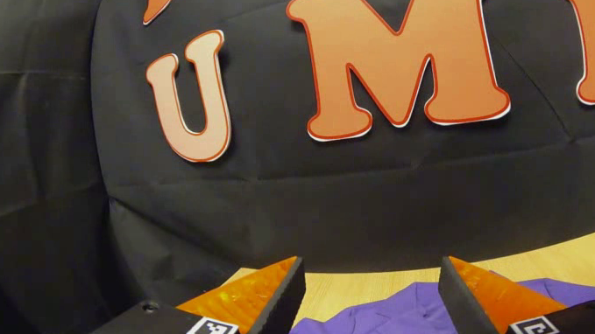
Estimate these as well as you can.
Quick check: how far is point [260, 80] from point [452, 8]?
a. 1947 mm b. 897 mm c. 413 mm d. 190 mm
c
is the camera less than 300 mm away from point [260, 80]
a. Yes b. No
b
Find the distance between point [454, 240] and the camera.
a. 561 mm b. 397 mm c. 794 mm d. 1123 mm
a
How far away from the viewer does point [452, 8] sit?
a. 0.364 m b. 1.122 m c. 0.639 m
a
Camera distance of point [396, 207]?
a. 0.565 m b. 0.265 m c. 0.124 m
a
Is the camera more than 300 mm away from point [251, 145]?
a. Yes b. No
a
